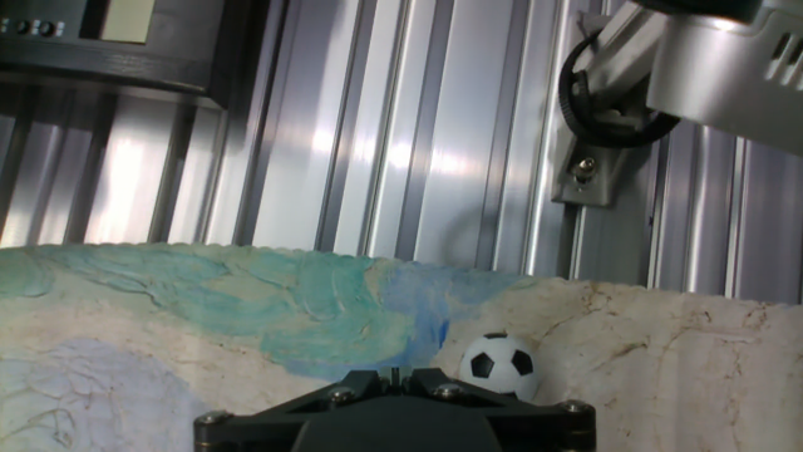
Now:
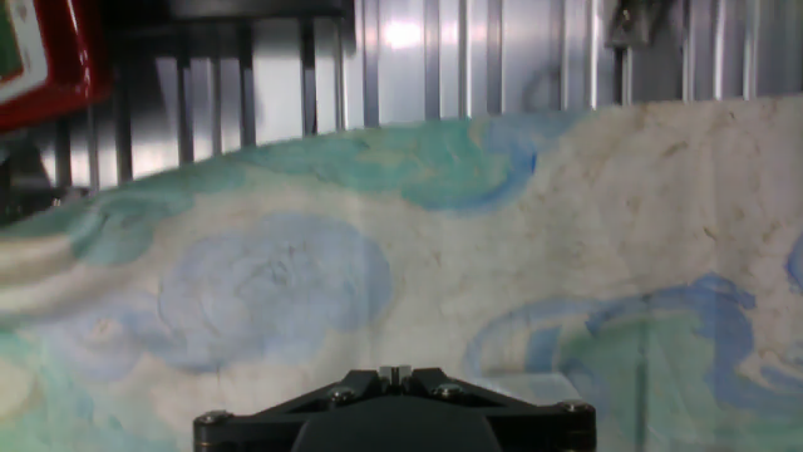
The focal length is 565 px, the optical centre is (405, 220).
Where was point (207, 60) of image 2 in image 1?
[54, 127]
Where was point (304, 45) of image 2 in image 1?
[179, 133]
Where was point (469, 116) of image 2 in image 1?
[371, 256]
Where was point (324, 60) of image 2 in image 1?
[199, 155]
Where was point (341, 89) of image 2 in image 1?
[213, 193]
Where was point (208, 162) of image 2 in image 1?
[10, 255]
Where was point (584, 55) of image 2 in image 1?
[525, 206]
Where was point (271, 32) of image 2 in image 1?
[142, 108]
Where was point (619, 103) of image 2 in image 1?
[565, 274]
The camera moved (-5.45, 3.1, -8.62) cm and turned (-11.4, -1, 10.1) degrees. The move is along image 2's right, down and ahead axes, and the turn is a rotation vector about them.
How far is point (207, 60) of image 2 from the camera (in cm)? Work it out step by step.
Match in image 1: (54, 127)
Lens distortion: small
With the camera's turn undone = (54, 127) rotated by (11.4, 1, -10.1) degrees = (32, 74)
Parallax in x = 32 - 207 = -175 px
Pixels from centre = 32 - 405 = -373 px
Depth = (focal length × move right - pixels from centre × move ahead) / parallax = (565 × (-5.45) - (-373) × (-8.62)) / (-175) = (-3079.25 - 3215.26) / (-175) = -6294.51 / (-175) = 36.0 cm
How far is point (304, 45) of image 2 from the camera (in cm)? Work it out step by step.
Match in image 1: (179, 133)
Lens distortion: small
With the camera's turn undone = (179, 133) rotated by (11.4, 1, -10.1) degrees = (158, 57)
Parallax in x = 158 - 304 = -146 px
Pixels from centre = 158 - 405 = -247 px
Depth = (focal length × move right - pixels from centre × move ahead) / parallax = (565 × (-5.45) - (-247) × (-8.62)) / (-146) = (-3079.25 - 2129.14) / (-146) = -5208.39 / (-146) = 35.7 cm
